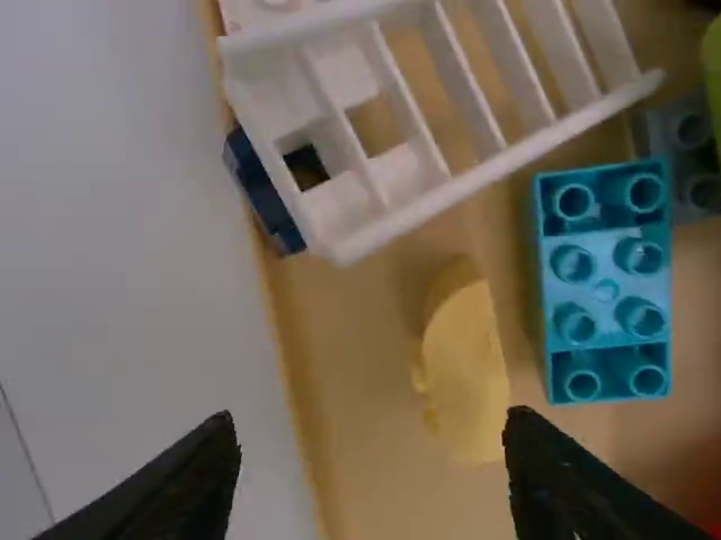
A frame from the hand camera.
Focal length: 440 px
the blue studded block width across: 3.4cm
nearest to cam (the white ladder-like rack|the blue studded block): the white ladder-like rack
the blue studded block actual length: 6.5cm
